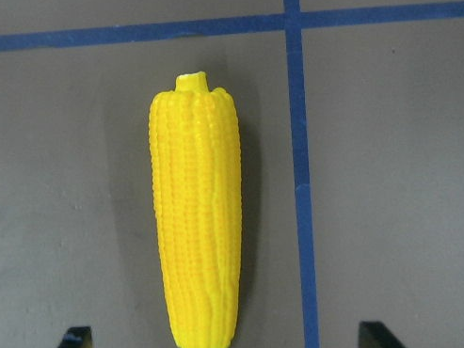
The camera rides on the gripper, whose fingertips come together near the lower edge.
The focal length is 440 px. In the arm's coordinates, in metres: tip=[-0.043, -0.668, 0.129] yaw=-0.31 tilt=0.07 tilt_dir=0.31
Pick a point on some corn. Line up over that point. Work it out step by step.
Corn: at (193, 123)
Spot straight below the gripper: (205, 275)
Gap right in the picture ~ -0.004 m
Gap up in the picture ~ 0.082 m
Picture right, in the arm's axes = (cos(yaw), sin(yaw)) = (cos(-0.31), sin(-0.31)) = (0.952, -0.305)
Picture up, in the arm's axes = (-sin(yaw), cos(yaw)) = (0.305, 0.952)
Move = gap right * picture right + gap up * picture up = -0.004 * (0.952, -0.305) + 0.082 * (0.305, 0.952) = (0.021, 0.079) m
New position = tip + move = (-0.043, -0.668) + (0.021, 0.079) = (-0.022, -0.589) m
Distance to move = sqrt(0.021**2 + 0.079**2) = 0.082 m
Lined up already (within 0.02 m)? 0.082 >= 0.02, so no
